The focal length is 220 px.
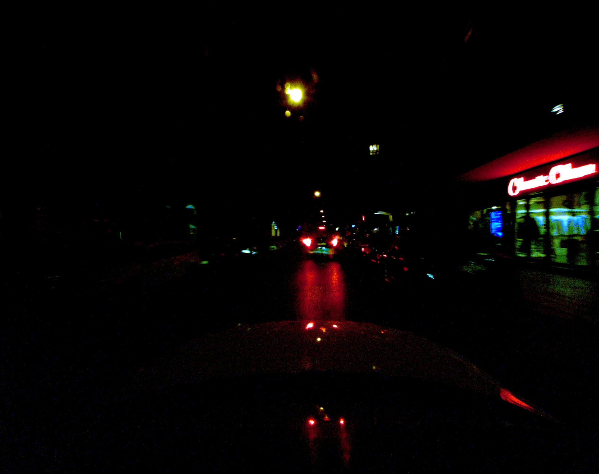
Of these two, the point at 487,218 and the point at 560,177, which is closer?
the point at 560,177

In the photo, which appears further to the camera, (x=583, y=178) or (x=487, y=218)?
(x=487, y=218)

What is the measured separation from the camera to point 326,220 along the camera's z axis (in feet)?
43.7

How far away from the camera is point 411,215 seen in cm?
1875

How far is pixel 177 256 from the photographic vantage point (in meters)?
7.13

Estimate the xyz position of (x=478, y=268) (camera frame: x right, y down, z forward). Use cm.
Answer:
(318, 60, 408)

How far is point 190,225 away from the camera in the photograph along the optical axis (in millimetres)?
16383

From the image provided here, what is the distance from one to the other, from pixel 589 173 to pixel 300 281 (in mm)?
8307

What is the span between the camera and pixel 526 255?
8.47m

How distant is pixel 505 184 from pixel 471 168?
1949 millimetres

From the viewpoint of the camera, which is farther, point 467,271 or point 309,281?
point 309,281

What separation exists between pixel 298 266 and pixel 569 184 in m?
9.30

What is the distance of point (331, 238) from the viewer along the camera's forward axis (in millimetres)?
13399

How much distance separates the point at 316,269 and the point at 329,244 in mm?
4477

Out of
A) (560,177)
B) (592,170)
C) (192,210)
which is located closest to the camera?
(592,170)

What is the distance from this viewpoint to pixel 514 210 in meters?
10.1

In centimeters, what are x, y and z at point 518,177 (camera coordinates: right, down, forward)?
(767, -205, 799)

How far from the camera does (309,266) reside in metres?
10.4

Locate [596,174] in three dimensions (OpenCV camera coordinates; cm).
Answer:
(761, -156, 583)

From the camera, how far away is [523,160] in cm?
708

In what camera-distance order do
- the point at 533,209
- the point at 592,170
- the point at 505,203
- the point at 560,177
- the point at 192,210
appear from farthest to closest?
the point at 192,210 → the point at 533,209 → the point at 505,203 → the point at 560,177 → the point at 592,170

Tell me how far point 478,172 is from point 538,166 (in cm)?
159

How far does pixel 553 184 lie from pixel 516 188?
1.24m
